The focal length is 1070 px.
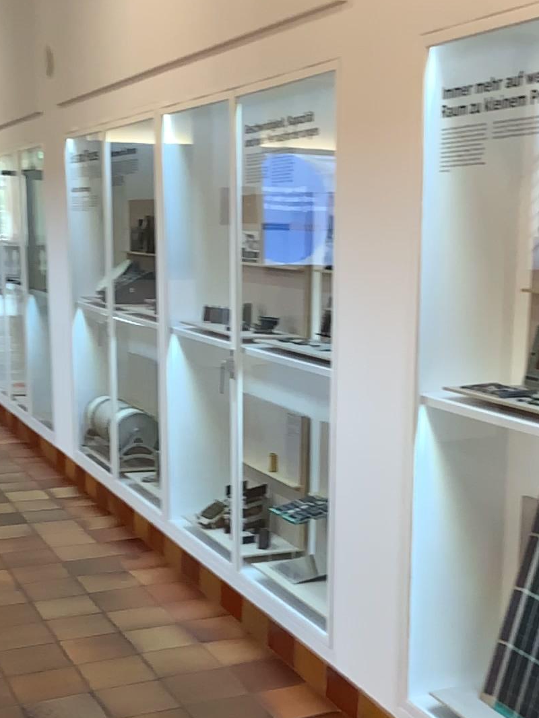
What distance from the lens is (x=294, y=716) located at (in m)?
3.53

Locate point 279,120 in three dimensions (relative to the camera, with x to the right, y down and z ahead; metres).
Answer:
(0.04, -1.01, 4.64)

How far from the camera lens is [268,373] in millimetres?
4193

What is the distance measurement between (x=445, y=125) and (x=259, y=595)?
2.03 m

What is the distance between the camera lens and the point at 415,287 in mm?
3169

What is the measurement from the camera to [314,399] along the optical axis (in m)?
4.02

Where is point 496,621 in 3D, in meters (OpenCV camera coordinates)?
(0.71, 0.82, 3.30)

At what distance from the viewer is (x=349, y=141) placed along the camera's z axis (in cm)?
331

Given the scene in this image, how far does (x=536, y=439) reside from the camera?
2.77 metres

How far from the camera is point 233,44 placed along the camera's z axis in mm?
4177

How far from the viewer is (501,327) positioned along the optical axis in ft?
10.7

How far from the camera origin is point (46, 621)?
4357mm

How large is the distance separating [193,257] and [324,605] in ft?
5.80

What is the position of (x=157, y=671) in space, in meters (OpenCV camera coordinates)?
(-0.41, 1.15, 3.89)
